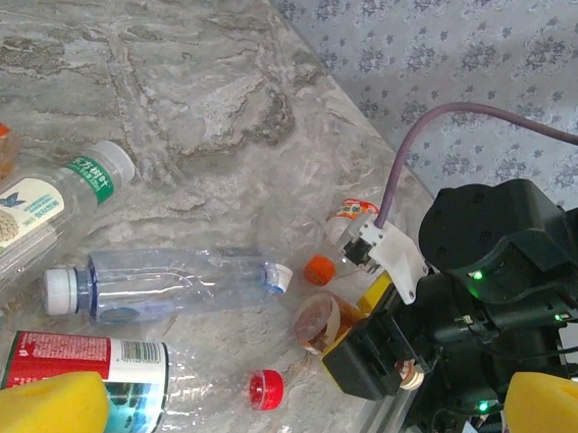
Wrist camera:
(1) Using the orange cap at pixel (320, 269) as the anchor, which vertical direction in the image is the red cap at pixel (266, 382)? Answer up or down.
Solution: down
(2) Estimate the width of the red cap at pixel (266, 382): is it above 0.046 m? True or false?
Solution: false
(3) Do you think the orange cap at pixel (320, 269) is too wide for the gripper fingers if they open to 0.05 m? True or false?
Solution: false
